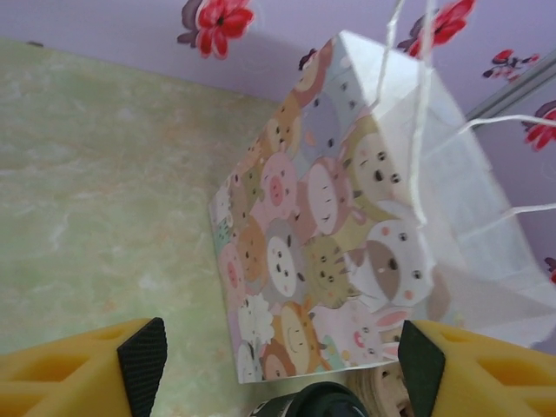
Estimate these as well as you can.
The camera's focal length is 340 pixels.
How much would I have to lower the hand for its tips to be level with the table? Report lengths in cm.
The tips are 28.7 cm up.
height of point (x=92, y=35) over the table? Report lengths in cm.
It's 3.4 cm up.
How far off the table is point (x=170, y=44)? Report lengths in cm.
It's 5.4 cm up.
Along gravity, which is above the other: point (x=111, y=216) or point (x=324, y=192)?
Point (x=324, y=192) is higher.
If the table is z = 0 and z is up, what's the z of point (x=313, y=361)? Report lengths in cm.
It's 14.3 cm up.
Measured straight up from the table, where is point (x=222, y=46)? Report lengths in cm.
It's 7.4 cm up.
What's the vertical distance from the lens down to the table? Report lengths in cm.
It's 37.2 cm up.
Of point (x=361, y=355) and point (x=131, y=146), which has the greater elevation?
It's point (x=361, y=355).
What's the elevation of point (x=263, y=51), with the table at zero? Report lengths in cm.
It's 8.7 cm up.
